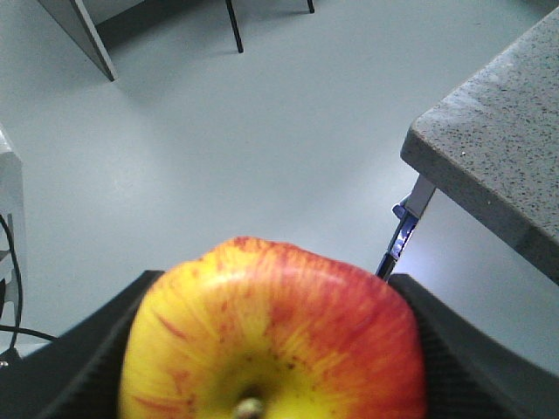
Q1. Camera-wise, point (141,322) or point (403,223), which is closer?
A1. point (141,322)

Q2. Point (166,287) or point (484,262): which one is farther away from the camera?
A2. point (484,262)

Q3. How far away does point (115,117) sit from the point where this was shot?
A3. 1.493 m

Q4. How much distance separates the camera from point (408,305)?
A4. 0.096 m

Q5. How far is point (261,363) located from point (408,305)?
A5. 0.035 m

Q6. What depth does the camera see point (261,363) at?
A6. 0.085 m

